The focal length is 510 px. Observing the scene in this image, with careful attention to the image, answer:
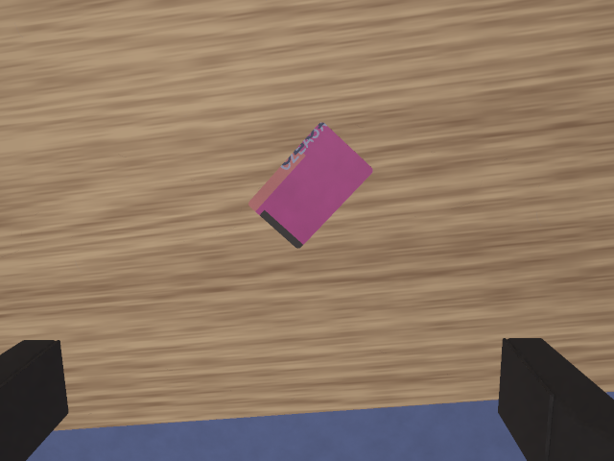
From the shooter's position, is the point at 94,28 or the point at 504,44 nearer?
the point at 504,44

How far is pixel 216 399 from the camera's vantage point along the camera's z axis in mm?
442

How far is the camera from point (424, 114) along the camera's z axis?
367mm

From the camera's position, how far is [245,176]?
0.390m

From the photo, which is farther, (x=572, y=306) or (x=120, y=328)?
(x=120, y=328)

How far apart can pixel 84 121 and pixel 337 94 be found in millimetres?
193

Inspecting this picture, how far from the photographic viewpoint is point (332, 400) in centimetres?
43.2

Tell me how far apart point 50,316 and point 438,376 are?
0.331m

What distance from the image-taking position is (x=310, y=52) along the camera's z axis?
1.192ft

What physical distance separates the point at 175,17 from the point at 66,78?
0.095 metres

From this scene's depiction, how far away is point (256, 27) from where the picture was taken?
0.362 metres

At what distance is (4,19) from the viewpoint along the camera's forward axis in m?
0.377

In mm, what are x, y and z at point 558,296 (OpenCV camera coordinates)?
(196, 51, 392)

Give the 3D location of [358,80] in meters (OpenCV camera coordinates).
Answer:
(0.037, -0.108, 0.365)

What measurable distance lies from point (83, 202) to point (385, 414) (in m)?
1.115

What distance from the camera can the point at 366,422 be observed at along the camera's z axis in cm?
133.6

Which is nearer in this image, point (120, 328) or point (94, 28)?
point (94, 28)

